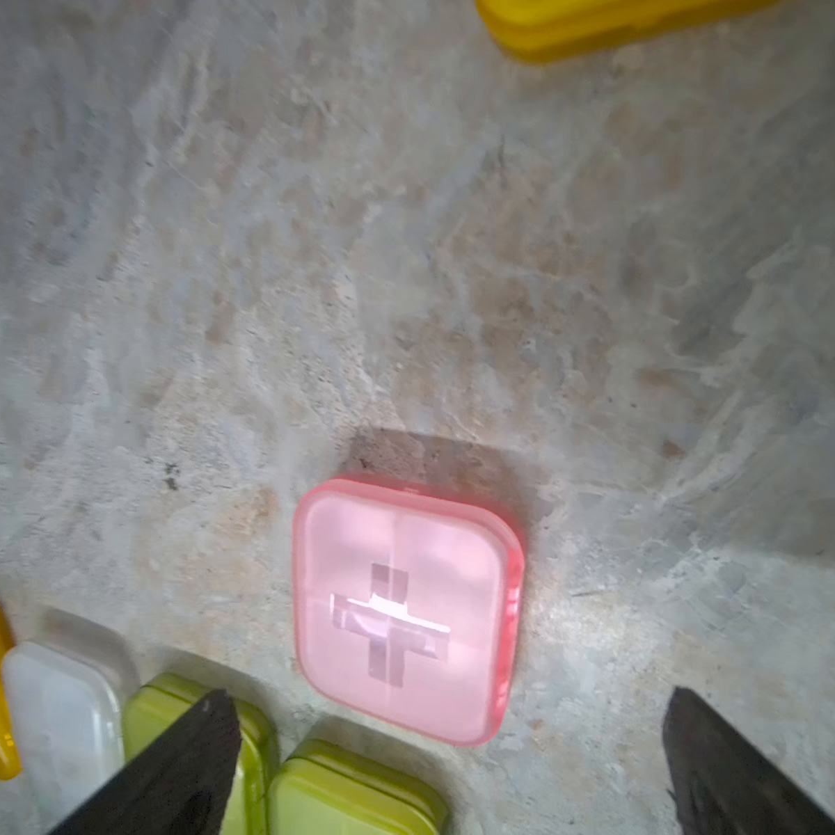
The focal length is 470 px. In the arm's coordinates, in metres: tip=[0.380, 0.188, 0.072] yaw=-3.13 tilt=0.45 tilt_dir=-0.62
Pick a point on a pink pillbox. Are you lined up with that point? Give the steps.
Pink pillbox: at (404, 561)
Going straight down, the gripper lands at: (493, 612)
Offset right in the image ~ -0.027 m
Offset up in the image ~ 0.009 m
Image right, in the arm's axes = (cos(yaw), sin(yaw)) = (cos(-3.13), sin(-3.13)) = (-1.000, -0.012)
Image up, in the arm's axes = (-sin(yaw), cos(yaw)) = (0.012, -1.000)
Move = offset right * image right + offset up * image up = -0.027 * (-1.000, -0.012) + 0.009 * (0.012, -1.000) = (0.027, -0.009) m
Target = tip + move = (0.380, 0.188) + (0.027, -0.009) = (0.407, 0.179) m
Distance to move = sqrt(0.027**2 + (-0.009)**2) = 0.028 m
Lined up (within 0.02 m)? 0.028 >= 0.02, so no
